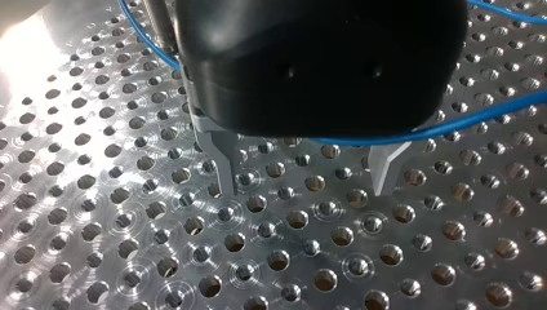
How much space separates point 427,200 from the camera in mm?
172

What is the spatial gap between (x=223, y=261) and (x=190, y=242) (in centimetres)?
1.8

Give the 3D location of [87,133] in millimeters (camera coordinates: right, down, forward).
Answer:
(-100, -18, 207)

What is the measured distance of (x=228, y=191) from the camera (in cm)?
16.8

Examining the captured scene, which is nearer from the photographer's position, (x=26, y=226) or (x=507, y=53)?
(x=26, y=226)

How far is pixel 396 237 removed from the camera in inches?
6.36

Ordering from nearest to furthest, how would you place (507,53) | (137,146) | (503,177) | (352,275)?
(352,275) < (503,177) < (137,146) < (507,53)

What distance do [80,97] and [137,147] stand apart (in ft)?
0.184

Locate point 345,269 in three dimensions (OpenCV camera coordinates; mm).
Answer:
(27, 40, 155)

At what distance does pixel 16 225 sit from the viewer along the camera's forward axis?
0.177m

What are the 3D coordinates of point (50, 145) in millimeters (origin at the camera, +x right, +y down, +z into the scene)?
(-117, -11, 204)

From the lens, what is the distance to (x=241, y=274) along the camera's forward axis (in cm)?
15.8

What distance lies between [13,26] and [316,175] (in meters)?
0.239

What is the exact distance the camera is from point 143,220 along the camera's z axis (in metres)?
0.174

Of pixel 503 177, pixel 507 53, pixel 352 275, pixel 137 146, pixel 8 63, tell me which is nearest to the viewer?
pixel 352 275

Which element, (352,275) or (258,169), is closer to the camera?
(352,275)

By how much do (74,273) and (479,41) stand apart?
240mm

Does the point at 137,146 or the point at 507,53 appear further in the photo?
the point at 507,53

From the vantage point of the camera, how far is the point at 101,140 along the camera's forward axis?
20.3 cm

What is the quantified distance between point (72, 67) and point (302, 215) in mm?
171

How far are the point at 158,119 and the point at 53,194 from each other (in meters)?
0.061

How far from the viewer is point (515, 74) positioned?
0.689ft

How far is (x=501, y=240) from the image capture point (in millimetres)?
158
